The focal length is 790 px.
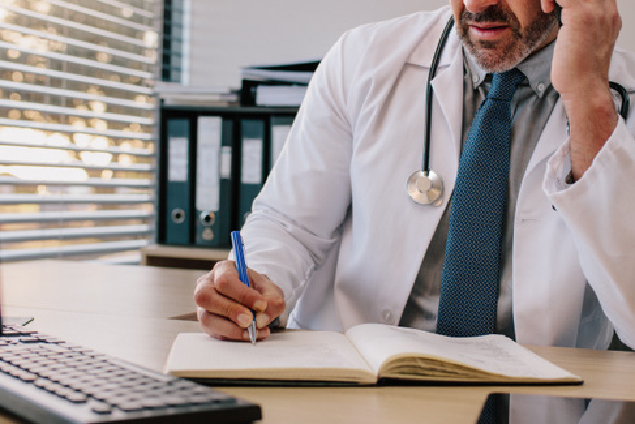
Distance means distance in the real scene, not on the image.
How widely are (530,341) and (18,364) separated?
31.7 inches

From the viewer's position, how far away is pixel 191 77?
3.08 meters

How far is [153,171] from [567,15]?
2007 millimetres

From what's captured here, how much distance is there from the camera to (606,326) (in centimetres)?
140

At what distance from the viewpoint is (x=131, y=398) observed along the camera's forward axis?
643mm

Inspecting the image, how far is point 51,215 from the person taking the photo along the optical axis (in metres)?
2.48

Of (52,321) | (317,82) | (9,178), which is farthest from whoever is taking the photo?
(9,178)

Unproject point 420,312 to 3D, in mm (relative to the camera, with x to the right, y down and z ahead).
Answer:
(178, 173, 1373)

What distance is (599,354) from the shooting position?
1.03 metres

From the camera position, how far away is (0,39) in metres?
2.24

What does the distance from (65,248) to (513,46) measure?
67.6 inches

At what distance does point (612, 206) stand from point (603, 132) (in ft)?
0.41

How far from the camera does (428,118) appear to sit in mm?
1410

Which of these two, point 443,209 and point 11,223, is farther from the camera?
point 11,223

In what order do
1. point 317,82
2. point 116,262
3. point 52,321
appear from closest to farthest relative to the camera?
point 52,321
point 317,82
point 116,262

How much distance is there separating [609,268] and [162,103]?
1.68 m

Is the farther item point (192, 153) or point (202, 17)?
point (202, 17)

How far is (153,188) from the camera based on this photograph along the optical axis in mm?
2924

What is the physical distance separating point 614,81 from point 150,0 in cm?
202

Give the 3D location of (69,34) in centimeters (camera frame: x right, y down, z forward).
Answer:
(-78, -56, 253)

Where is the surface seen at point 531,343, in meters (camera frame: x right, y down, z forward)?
(0.34, 0.21, 1.27)

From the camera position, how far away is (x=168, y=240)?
2.45m

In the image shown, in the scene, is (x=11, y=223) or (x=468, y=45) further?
(x=11, y=223)
